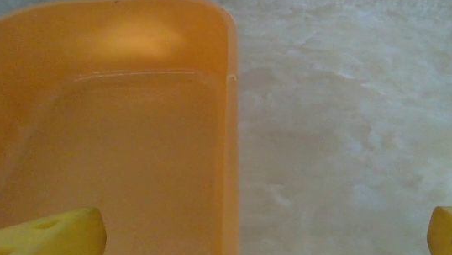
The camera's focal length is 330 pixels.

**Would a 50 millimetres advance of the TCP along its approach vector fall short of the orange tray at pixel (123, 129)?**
yes

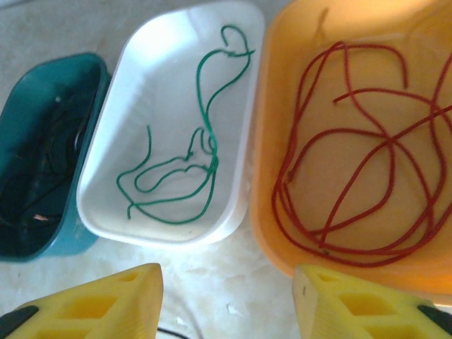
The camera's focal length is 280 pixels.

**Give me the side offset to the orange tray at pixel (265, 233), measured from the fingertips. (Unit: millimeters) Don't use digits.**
twenty-seven millimetres right

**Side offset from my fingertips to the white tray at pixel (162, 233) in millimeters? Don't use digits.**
sixty-six millimetres left

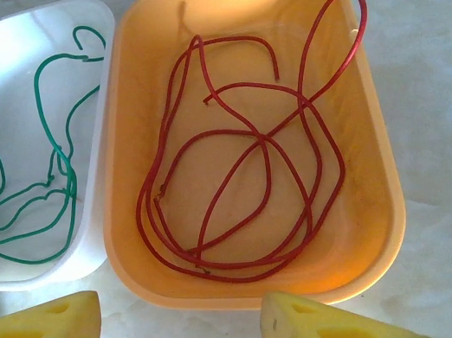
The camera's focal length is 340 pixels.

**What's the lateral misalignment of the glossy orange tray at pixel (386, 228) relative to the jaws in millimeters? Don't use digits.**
one hundred three millimetres right

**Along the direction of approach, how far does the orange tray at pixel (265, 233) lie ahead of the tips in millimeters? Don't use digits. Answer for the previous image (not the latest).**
eighty-five millimetres

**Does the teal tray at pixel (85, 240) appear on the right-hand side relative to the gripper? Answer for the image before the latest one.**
no

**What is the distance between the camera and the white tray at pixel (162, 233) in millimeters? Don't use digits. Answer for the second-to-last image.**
two hundred eighty-nine millimetres

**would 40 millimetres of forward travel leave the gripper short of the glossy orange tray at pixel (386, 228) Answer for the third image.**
yes

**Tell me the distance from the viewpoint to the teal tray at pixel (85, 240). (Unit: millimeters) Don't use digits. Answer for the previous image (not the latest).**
two hundred eighty-five millimetres

